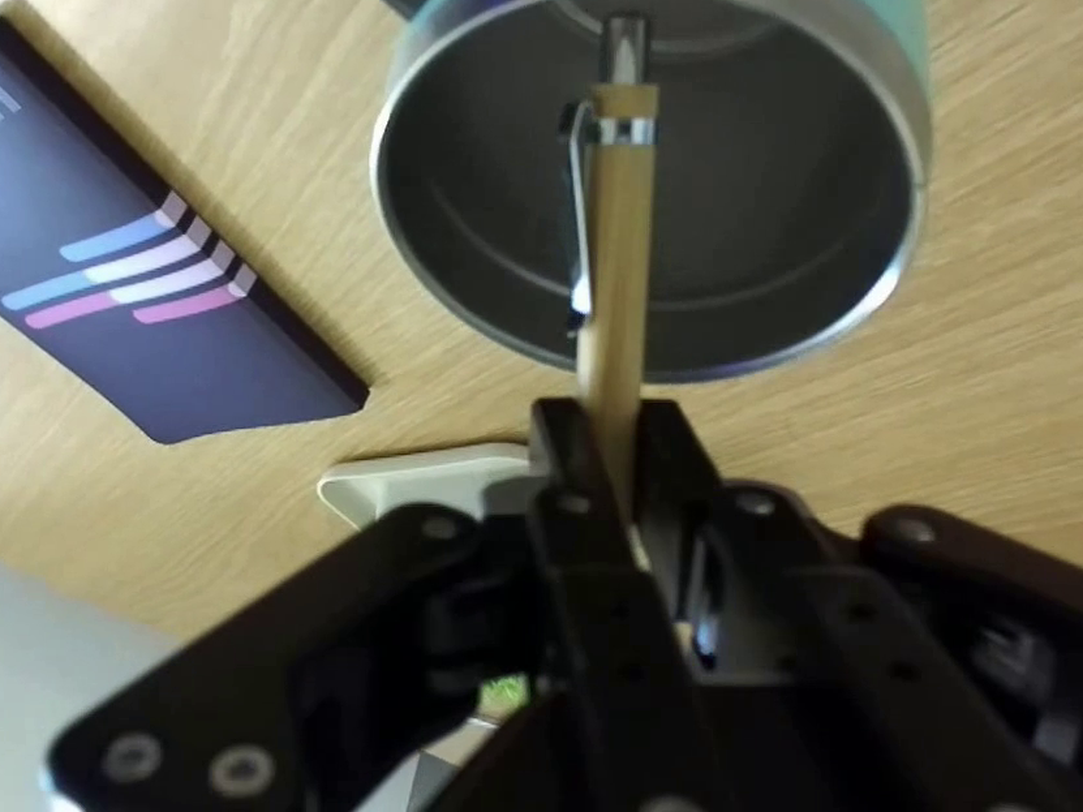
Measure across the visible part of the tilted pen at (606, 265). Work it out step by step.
Real size ≈ 1.1 cm
Edge pixels: (578, 264), (649, 267)
Size in pixels = √((649 - 578)² + (267 - 264)²) = 71 px
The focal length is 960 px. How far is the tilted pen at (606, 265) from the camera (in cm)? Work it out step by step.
Depth = focal length × real size / size in pixels = 960 × 1.1 / 71 = 14.9 cm
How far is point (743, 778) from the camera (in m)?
0.083
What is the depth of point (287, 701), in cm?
9.0
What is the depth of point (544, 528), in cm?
12.2
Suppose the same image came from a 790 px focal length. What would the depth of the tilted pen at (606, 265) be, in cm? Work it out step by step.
Depth = focal length × real size / size in pixels = 790 × 1.1 / 71 = 12.2 cm
